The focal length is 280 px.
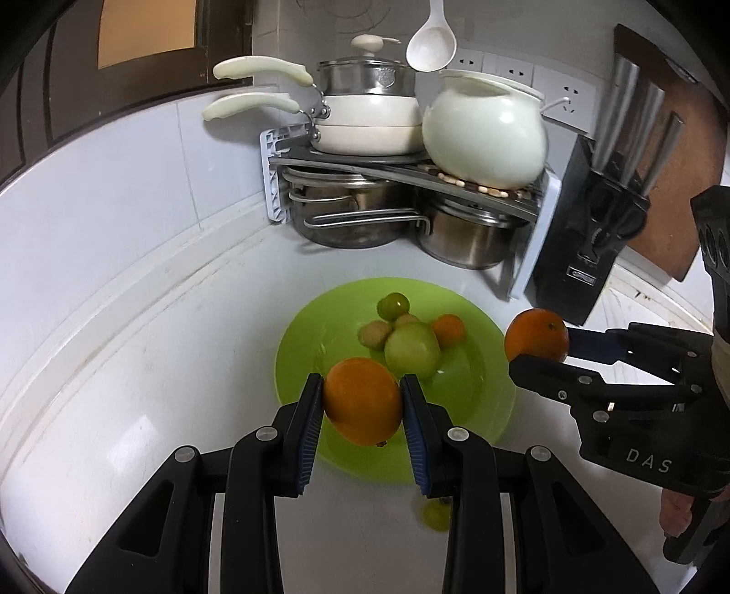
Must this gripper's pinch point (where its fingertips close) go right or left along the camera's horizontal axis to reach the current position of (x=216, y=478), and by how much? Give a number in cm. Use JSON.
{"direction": "left", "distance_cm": 4.2}

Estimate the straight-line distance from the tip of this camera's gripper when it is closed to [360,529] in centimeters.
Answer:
11.7

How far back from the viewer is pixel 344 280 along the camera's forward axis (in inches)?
13.69

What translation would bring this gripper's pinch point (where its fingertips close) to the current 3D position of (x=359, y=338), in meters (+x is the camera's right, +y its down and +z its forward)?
(-0.002, -0.007, 0.135)

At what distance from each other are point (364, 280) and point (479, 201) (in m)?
0.156

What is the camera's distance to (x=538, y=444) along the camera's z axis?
19.0 centimetres

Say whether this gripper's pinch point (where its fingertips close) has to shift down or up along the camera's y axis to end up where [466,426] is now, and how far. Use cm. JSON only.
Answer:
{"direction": "down", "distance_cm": 5.8}

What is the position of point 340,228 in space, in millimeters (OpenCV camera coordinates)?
(-29, -111, 372)

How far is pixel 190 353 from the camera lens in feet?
0.830

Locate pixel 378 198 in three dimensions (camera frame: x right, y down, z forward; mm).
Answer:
(22, -144, 346)

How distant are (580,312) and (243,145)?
53.1 cm

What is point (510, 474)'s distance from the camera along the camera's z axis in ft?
0.205

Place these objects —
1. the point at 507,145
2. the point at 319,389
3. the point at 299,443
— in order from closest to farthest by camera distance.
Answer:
the point at 299,443
the point at 319,389
the point at 507,145

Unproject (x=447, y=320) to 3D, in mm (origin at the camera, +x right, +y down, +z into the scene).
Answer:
(81, 9, 254)

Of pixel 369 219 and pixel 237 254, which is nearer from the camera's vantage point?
pixel 369 219

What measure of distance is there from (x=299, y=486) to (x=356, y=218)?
31.0cm

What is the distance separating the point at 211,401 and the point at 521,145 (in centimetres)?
38.5

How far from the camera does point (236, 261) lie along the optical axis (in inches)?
14.84

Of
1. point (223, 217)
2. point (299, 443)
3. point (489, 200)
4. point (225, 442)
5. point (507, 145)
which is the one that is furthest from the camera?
point (223, 217)

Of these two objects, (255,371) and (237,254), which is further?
(237,254)

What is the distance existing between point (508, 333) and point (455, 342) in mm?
107

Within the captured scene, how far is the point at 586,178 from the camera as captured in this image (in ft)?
0.627

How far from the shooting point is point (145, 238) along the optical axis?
27.5cm

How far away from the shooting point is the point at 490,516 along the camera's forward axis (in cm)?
4.5

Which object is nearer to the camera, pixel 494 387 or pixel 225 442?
pixel 225 442

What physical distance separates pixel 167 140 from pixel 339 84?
0.758 feet

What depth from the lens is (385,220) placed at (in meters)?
0.336
